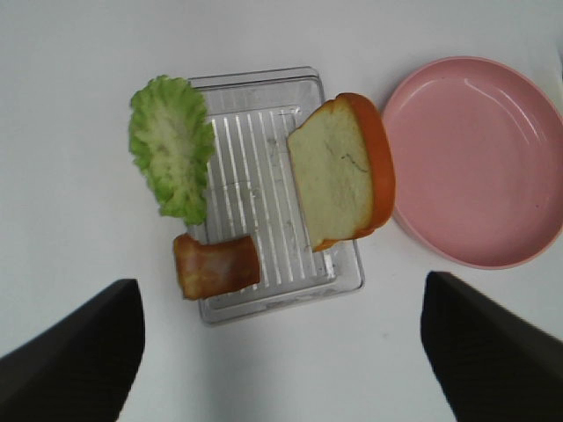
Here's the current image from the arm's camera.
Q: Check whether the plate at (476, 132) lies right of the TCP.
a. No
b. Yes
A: b
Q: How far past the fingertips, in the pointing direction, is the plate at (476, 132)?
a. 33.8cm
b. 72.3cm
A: a
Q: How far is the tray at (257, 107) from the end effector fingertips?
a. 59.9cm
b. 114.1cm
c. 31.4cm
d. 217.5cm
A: c
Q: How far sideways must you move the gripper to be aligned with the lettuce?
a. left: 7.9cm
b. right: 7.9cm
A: a
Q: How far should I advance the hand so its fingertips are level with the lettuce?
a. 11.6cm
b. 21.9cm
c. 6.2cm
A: b
